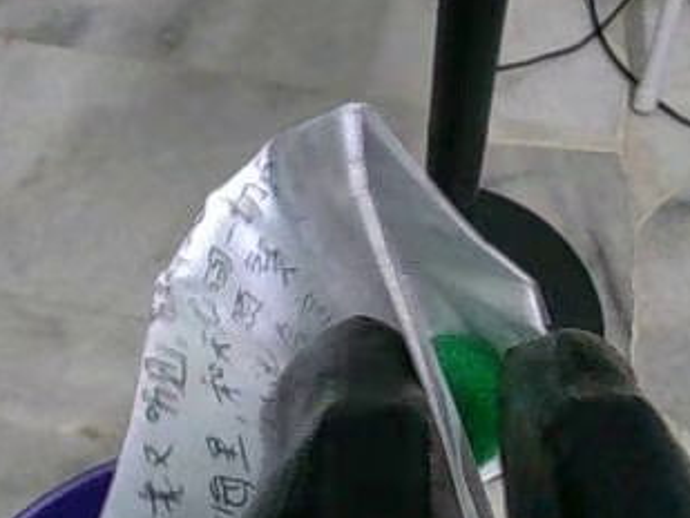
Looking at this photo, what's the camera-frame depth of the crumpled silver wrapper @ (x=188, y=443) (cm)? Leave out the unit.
10.9
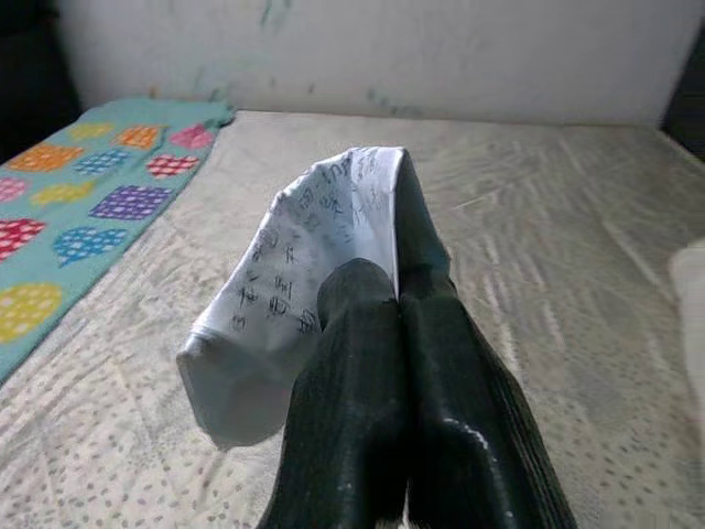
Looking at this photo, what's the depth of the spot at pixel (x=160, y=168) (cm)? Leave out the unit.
106.4
